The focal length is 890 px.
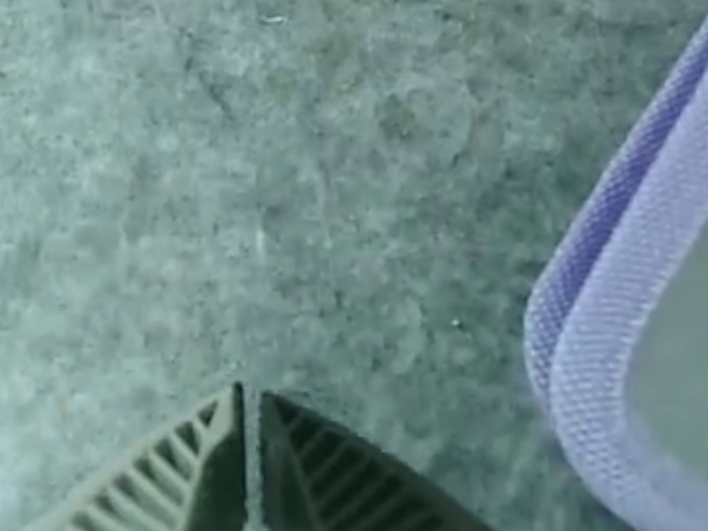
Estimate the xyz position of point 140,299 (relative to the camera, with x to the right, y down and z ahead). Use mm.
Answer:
(-39, 6, 161)

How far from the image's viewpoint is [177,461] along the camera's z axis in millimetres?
115

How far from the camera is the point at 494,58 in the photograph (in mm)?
174

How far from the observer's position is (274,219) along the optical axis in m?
0.17

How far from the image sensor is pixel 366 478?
0.11 metres

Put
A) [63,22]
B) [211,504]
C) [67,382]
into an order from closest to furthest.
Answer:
1. [211,504]
2. [67,382]
3. [63,22]

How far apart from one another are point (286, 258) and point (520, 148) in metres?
0.05

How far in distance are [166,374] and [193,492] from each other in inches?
2.11

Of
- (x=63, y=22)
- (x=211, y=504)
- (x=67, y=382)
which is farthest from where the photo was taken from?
(x=63, y=22)

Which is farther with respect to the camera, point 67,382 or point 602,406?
point 67,382

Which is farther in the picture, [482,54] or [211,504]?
[482,54]

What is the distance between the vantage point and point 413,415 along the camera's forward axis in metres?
0.15

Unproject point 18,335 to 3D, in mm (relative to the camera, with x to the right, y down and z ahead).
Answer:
(-61, 13, 159)

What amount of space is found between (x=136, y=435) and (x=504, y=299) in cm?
6.9

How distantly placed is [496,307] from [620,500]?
0.152ft

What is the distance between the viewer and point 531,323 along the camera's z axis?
13.7cm

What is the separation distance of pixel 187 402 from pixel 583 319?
70 millimetres

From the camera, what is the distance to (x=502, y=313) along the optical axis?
160mm

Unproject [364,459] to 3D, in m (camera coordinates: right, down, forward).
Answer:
(0.001, 0.025, 0.116)

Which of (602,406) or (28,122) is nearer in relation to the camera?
(602,406)

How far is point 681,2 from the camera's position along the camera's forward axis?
0.581ft

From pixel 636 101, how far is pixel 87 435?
0.12 metres

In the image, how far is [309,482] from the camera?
0.11 metres
